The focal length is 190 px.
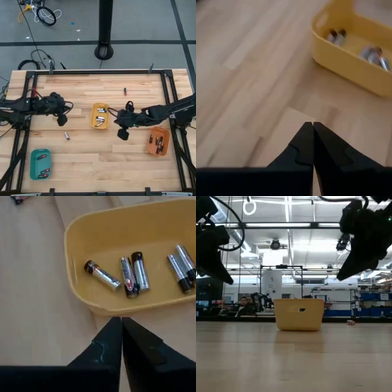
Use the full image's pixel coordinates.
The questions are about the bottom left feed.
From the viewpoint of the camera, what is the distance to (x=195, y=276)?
0.709 feet

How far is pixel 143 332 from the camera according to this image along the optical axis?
3.27 inches

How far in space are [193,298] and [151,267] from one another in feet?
0.216

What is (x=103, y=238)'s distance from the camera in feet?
0.766

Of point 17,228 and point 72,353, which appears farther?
point 17,228

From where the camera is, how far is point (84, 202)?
0.963 ft

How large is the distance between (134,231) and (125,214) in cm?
2.7

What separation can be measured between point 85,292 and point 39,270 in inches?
2.76

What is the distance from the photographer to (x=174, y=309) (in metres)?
0.216

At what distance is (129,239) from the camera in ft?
0.787

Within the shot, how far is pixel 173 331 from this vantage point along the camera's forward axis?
20.6 centimetres

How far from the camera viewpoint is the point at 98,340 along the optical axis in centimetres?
7.5

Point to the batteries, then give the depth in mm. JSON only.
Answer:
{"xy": [141, 273], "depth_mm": 223}

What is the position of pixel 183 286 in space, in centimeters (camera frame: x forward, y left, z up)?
(21.4, -9.6, 0.8)

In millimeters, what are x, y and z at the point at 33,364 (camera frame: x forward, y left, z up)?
(203, 67, -73)

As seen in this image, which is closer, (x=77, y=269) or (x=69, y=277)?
(x=69, y=277)

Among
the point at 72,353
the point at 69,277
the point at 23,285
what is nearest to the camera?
the point at 69,277

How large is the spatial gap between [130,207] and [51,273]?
122 millimetres
